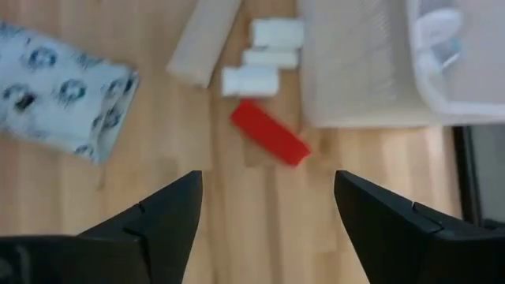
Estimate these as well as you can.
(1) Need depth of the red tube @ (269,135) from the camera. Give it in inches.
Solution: 13.0 in
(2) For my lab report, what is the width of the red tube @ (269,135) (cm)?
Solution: 3.7 cm
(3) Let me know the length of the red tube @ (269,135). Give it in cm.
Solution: 10.7 cm
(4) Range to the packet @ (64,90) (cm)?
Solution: 26.4 cm
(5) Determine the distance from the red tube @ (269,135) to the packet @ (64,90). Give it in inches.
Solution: 9.1 in
